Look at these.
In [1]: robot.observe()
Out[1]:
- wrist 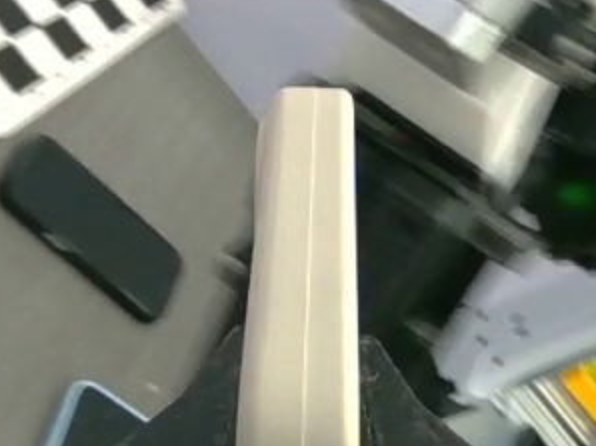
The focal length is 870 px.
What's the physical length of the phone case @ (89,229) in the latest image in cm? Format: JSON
{"answer_cm": 15.1}
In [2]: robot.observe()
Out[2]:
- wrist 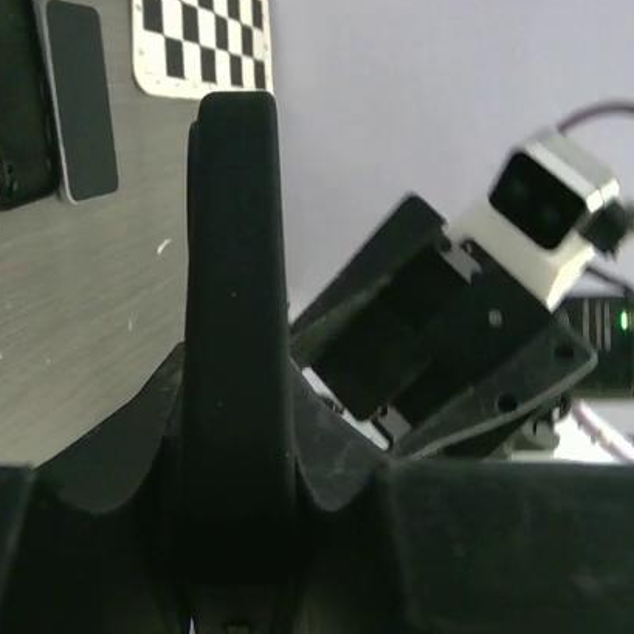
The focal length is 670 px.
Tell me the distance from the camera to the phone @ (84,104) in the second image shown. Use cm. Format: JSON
{"answer_cm": 50.6}
